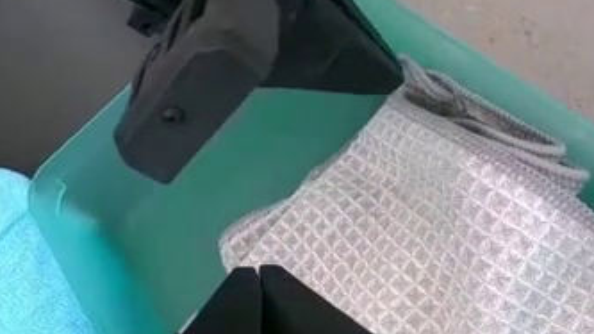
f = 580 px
[request] i need the depth for point [247, 206]
Reply in plain English.
[reply] The distance from the camera to point [247, 206] is 12.2 inches.
[request] i need the depth for point [264, 315]
Reply in plain English.
[reply] The distance from the camera to point [264, 315] is 3.4 inches.
[request] i need the depth for point [519, 38]
Reply in plain English.
[reply] The distance from the camera to point [519, 38] is 51.4 inches.
[request] i need the depth for point [172, 177]
Reply in plain English.
[reply] The distance from the camera to point [172, 177] is 6.7 inches.
[request] i need the depth for point [475, 124]
Reply in plain English.
[reply] The distance from the camera to point [475, 124] is 9.3 inches.
